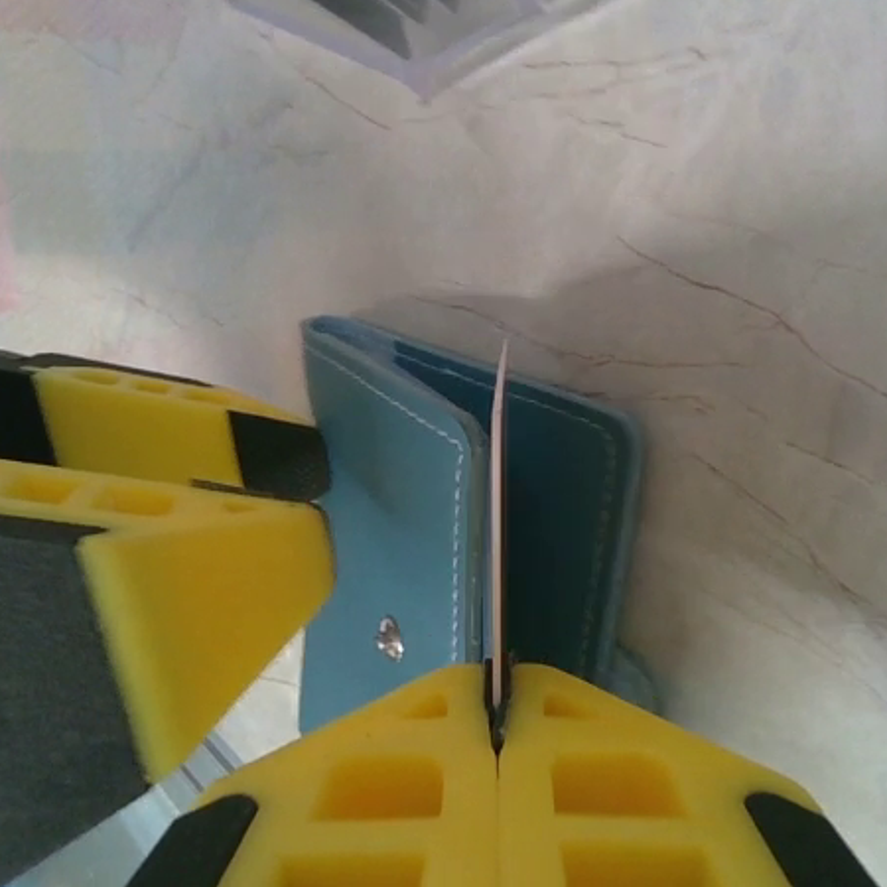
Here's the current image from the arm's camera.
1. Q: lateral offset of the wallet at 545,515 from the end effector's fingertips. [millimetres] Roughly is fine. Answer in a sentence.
Laterally, the wallet at 545,515 lies away from the gripper tips by 8 millimetres right.
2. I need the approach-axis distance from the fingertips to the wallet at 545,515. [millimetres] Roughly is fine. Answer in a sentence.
The wallet at 545,515 lies ahead of the gripper tips, along the gripper axis, by 44 millimetres.
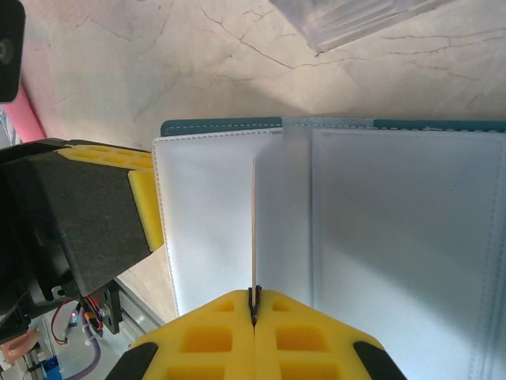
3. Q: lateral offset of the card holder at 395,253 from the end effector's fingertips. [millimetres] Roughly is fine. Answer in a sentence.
Laterally, the card holder at 395,253 lies away from the gripper tips by 48 millimetres right.
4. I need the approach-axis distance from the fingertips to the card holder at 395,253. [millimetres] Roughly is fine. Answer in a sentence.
The card holder at 395,253 lies ahead of the gripper tips, along the gripper axis, by 17 millimetres.
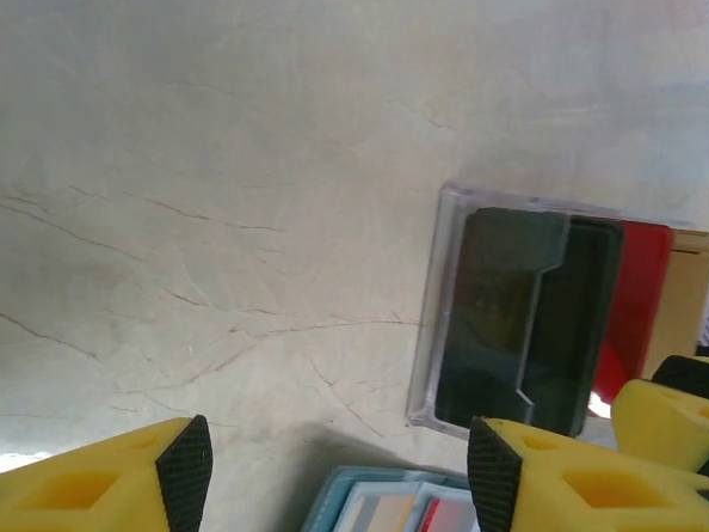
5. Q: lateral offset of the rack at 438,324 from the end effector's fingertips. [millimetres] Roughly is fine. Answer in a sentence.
Laterally, the rack at 438,324 lies away from the gripper tips by 44 millimetres right.
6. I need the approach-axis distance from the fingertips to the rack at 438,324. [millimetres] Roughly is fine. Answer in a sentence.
The rack at 438,324 lies ahead of the gripper tips, along the gripper axis, by 104 millimetres.
